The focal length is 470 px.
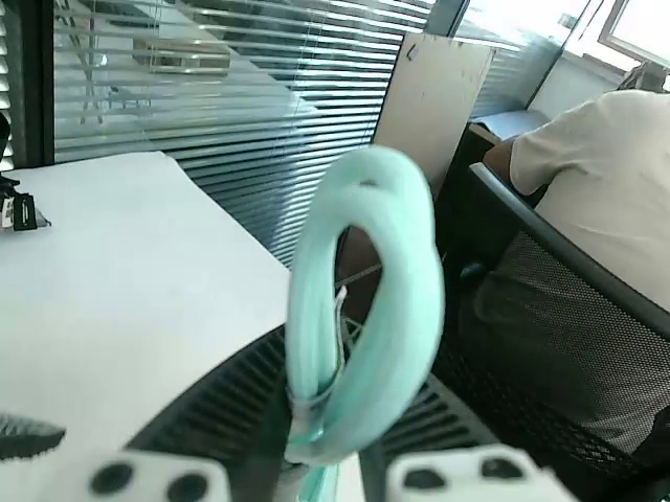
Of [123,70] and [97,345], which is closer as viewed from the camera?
[97,345]

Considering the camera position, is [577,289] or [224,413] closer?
[224,413]

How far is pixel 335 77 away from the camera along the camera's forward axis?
1011 millimetres

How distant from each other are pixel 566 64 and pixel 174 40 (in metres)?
1.600

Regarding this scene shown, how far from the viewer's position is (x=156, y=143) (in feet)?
2.601

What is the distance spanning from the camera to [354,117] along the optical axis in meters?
1.124

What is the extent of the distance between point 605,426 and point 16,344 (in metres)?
0.794

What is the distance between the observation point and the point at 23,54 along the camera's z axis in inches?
21.74

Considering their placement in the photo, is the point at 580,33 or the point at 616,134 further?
the point at 580,33

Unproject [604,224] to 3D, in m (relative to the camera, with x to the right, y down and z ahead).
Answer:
(0.383, -0.040, 0.699)

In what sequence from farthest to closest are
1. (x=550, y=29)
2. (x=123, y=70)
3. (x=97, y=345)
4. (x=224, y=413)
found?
(x=550, y=29)
(x=123, y=70)
(x=97, y=345)
(x=224, y=413)

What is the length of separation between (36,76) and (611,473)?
1006 mm

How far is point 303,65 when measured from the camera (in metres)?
0.926

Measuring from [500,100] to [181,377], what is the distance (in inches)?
58.13

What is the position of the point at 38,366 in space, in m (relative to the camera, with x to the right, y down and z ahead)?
(-0.277, 0.104, 0.427)

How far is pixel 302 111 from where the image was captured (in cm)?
99.3

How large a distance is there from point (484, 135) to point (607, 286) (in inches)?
32.89

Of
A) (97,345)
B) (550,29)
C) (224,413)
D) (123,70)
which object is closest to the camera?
(224,413)

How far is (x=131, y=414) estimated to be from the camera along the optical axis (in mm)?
424

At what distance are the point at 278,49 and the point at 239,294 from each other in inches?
19.99

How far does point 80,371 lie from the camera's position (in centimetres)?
43.7

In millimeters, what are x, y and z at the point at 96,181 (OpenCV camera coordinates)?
(-343, -97, 655)

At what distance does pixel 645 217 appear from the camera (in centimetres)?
67.3
